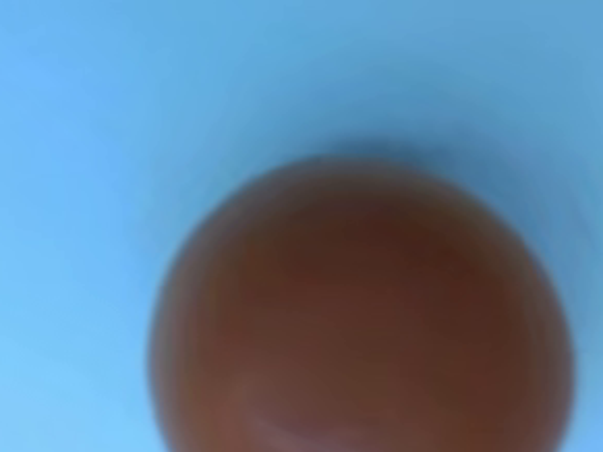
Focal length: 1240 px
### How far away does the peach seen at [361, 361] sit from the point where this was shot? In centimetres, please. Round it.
17 centimetres

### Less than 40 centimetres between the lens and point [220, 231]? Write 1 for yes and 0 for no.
1

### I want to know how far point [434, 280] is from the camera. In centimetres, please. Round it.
18 centimetres

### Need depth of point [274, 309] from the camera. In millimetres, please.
178 millimetres

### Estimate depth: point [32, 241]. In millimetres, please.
227 millimetres

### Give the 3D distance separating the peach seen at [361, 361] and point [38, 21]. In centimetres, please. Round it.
9 centimetres

